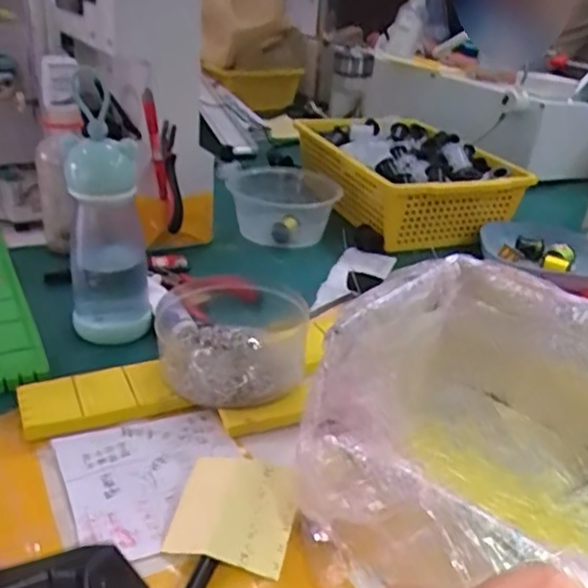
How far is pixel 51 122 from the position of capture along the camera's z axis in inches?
37.55

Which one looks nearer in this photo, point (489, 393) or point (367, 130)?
point (489, 393)

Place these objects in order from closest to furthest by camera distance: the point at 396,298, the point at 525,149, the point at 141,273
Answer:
the point at 396,298, the point at 141,273, the point at 525,149

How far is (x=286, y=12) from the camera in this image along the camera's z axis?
227.3cm

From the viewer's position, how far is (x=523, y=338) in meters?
0.431

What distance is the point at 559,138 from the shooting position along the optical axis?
1261 millimetres

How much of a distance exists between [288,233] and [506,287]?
0.454 metres

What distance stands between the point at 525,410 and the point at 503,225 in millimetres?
507

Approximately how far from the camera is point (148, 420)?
49.0cm

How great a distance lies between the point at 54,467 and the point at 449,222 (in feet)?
2.027

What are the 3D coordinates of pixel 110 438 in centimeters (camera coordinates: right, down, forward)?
(-13.4, 10.5, 46.8)

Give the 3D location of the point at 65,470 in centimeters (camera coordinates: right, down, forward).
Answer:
(-15.8, 12.3, 44.5)

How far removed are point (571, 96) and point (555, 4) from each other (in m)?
0.396

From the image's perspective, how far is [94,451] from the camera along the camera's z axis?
0.456m

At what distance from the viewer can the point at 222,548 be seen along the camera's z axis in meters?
0.370

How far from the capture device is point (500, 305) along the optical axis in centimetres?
43.3

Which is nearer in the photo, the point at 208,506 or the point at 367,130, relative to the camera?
the point at 208,506

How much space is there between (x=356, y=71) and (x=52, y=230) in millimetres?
754

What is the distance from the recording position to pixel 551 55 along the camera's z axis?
144.5cm

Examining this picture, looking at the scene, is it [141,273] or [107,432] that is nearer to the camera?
[107,432]

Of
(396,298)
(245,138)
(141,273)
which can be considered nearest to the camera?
(396,298)

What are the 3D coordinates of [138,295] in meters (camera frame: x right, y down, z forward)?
(-0.156, 0.001, 0.648)

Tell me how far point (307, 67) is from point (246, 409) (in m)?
1.793
